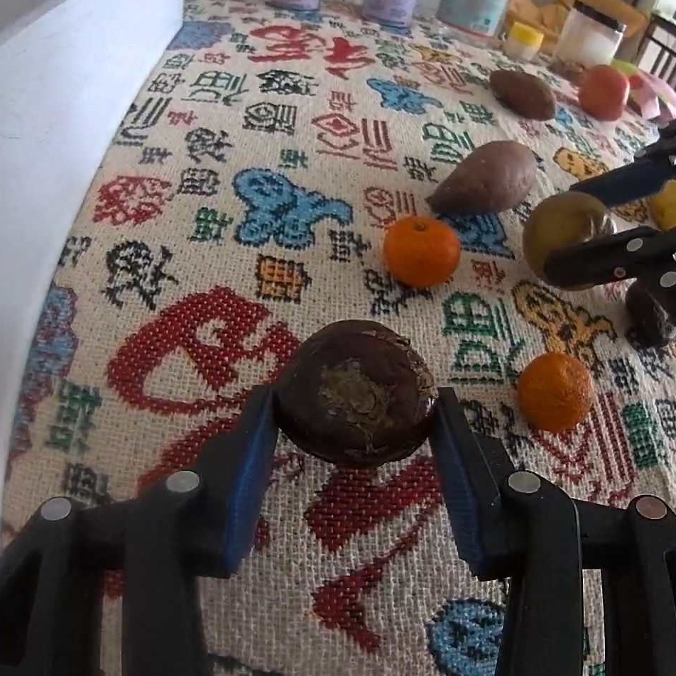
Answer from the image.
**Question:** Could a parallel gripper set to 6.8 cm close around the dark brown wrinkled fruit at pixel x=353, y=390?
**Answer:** yep

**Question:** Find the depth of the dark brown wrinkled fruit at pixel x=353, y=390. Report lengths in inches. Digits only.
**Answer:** 4.3

